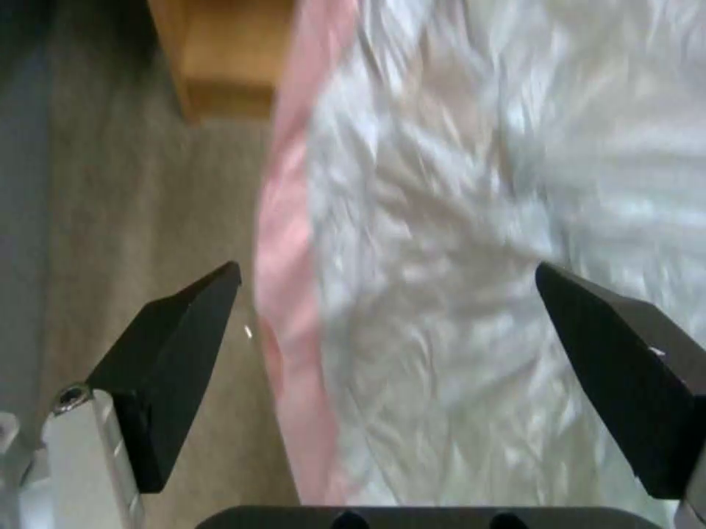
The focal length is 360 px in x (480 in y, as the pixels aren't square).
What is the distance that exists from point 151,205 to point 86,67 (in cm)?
19.3

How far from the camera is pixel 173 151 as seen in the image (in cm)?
47.4

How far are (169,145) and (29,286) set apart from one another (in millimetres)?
197

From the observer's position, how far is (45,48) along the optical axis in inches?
18.77

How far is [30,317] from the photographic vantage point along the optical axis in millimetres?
393

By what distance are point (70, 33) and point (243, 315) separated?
40.2 centimetres

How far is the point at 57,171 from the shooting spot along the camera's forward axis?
44.2 centimetres

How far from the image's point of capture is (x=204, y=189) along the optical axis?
0.466 meters

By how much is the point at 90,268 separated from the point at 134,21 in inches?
11.59

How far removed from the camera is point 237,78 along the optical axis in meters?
0.454

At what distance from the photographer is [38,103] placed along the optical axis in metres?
0.446

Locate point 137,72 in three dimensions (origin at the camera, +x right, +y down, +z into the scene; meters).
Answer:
(-0.304, -0.203, 0.501)

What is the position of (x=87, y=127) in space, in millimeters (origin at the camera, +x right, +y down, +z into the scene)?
(-349, -134, 464)

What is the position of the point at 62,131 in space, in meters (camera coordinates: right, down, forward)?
(-0.376, -0.128, 0.458)

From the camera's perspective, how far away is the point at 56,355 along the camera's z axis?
40.1 centimetres

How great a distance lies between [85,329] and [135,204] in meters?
0.124

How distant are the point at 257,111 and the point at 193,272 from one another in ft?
0.612

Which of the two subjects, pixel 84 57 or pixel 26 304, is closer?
pixel 26 304

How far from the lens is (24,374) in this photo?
38.4cm

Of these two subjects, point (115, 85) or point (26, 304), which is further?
point (115, 85)
